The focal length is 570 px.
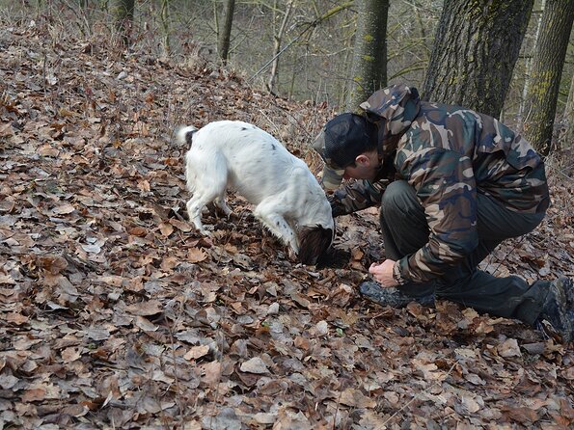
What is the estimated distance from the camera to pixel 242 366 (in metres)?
2.99

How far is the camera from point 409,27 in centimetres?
1426

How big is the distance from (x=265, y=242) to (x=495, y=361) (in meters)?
1.94

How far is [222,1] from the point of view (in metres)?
14.8

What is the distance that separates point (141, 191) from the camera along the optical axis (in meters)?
4.81

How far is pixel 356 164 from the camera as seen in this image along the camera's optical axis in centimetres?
351

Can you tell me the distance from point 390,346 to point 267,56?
14.2 metres

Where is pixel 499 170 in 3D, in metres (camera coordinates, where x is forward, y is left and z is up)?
(3.56, -1.34, 0.28)

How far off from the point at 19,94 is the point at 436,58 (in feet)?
13.8

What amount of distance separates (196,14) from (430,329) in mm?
14006

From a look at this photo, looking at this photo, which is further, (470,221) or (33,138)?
(33,138)

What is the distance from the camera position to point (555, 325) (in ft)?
13.3

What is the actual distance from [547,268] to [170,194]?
3.72 metres

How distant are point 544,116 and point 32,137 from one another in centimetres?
797

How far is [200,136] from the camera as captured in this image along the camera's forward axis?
4.83m

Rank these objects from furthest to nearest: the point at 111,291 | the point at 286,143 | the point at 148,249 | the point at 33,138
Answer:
the point at 286,143 > the point at 33,138 > the point at 148,249 > the point at 111,291

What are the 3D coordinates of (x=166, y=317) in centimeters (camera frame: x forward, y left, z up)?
(314, 67, -57)

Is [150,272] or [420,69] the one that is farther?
[420,69]

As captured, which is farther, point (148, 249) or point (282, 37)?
point (282, 37)

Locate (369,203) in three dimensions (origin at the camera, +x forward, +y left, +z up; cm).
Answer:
(436, -63, 9)

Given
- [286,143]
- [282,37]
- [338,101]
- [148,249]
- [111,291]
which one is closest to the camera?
[111,291]

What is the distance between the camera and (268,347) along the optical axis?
128 inches

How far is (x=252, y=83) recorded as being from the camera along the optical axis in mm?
9418
